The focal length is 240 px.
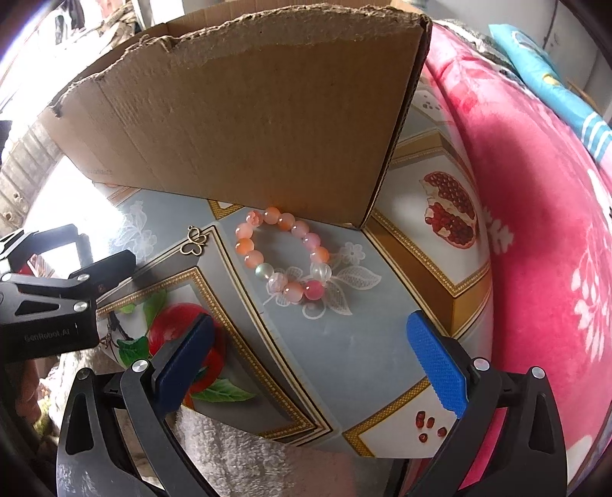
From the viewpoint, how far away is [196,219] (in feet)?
0.468

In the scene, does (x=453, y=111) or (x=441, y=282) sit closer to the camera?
(x=441, y=282)

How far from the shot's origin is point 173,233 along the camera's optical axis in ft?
0.454

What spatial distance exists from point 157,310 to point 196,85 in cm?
12.3

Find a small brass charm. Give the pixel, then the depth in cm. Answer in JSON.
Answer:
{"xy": [195, 240], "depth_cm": 13.6}

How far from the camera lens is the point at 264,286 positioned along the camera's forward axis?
0.406ft

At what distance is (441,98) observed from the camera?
0.222 m

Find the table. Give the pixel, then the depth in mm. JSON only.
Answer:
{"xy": [344, 367], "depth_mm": 106}

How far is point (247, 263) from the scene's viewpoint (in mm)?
128

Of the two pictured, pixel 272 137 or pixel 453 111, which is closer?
pixel 272 137

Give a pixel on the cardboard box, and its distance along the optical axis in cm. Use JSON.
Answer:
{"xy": [249, 114], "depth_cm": 7.9}

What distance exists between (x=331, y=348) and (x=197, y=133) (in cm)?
12.5

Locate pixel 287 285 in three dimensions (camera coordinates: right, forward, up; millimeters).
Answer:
(-14, 123, -18)

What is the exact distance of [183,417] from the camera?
90 millimetres

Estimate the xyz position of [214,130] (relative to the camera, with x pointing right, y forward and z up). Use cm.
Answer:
(-4.5, 9.0, 5.5)

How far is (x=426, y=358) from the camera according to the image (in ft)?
0.284

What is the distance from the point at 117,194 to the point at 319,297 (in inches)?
8.00

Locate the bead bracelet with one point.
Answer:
(285, 255)

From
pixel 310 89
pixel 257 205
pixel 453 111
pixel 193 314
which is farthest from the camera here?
pixel 453 111

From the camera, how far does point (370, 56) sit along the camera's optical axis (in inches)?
1.92

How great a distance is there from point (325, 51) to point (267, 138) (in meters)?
0.048
